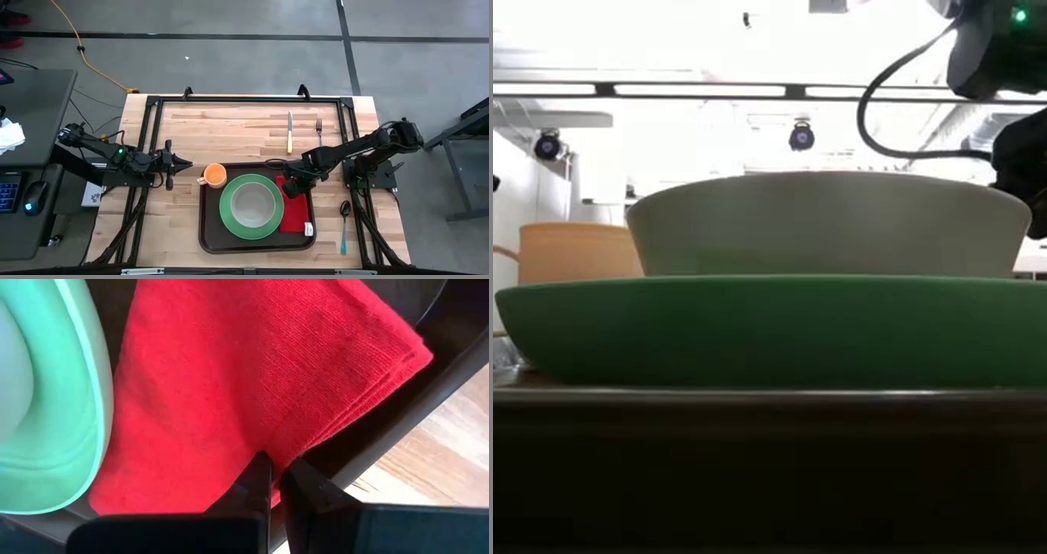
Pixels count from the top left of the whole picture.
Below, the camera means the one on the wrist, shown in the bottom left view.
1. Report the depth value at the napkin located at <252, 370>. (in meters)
It's about 0.104 meters away.
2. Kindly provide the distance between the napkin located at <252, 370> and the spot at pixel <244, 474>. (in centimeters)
The distance is about 4.5 centimeters.
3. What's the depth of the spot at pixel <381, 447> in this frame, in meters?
About 0.116 meters.
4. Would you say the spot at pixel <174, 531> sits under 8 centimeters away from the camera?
yes
